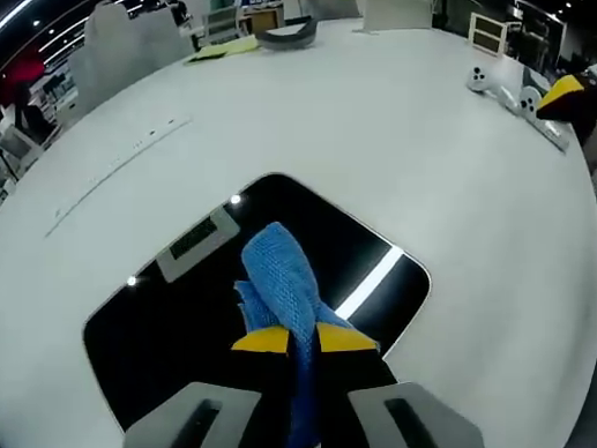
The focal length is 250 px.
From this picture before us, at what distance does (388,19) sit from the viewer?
68.4 cm

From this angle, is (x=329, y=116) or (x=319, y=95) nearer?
(x=329, y=116)

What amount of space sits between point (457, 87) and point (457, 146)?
229mm

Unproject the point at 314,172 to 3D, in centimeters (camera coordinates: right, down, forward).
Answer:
(1.4, -4.4, 20.8)

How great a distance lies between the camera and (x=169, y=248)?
0.168 meters

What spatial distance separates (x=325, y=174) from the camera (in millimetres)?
206

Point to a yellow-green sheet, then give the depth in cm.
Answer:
(224, 49), 60.1 cm

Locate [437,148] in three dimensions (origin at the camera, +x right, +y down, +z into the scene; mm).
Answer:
(145, -79, 218)

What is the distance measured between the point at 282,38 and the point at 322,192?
51.1 centimetres

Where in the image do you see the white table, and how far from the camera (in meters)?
(377, 133), 0.239 meters

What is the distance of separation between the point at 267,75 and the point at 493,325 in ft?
1.537

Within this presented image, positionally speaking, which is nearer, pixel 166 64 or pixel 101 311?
pixel 101 311

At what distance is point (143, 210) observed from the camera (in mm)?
205

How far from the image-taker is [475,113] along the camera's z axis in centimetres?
26.5

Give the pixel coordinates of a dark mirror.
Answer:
(180, 318)

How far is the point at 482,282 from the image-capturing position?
0.432ft

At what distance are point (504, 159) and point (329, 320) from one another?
0.880 feet

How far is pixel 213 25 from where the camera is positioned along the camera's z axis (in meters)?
1.864

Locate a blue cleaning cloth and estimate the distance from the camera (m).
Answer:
(278, 283), 0.113 m

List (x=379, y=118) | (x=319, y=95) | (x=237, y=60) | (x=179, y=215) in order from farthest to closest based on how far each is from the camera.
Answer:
(x=237, y=60) → (x=319, y=95) → (x=379, y=118) → (x=179, y=215)

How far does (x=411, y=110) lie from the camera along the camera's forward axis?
0.268m
